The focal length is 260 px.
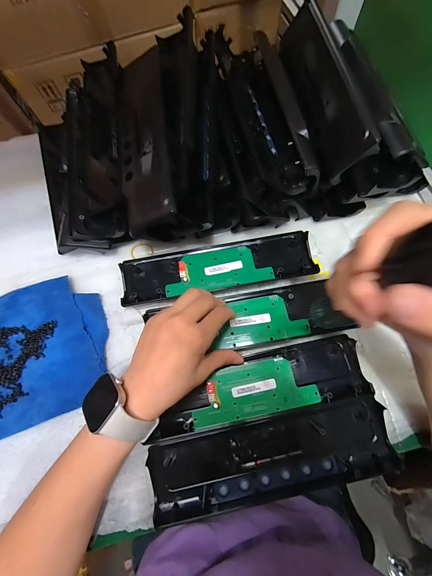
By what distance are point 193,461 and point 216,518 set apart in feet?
0.44

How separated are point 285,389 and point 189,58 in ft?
1.29

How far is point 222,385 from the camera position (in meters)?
0.29

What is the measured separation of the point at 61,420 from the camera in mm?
295

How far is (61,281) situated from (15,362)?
0.11 meters

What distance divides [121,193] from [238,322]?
20.3 cm

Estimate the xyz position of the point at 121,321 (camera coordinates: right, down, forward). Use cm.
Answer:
(-11.9, 4.2, 32.7)

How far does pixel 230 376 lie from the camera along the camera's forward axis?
0.965 feet

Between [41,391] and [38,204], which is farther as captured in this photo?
[38,204]

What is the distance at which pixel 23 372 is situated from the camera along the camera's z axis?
1.021ft

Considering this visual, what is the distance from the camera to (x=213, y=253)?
0.34 m

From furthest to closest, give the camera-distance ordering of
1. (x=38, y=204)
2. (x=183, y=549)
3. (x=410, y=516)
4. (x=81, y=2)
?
(x=410, y=516)
(x=81, y=2)
(x=38, y=204)
(x=183, y=549)

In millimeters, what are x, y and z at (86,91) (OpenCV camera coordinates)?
(-191, -290, 385)

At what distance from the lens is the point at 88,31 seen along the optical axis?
68.8cm

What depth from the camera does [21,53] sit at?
0.68 metres

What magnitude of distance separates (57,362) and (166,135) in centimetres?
29.1

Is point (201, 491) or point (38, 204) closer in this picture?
point (201, 491)

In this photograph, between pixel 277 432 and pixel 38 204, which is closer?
pixel 277 432

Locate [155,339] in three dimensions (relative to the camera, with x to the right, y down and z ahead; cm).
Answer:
(-5.7, 4.8, 24.5)

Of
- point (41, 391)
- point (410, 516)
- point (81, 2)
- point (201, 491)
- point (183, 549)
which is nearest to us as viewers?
point (201, 491)

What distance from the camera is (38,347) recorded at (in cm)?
31.9

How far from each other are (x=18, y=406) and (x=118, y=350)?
0.12m

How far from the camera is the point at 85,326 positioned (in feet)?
1.06
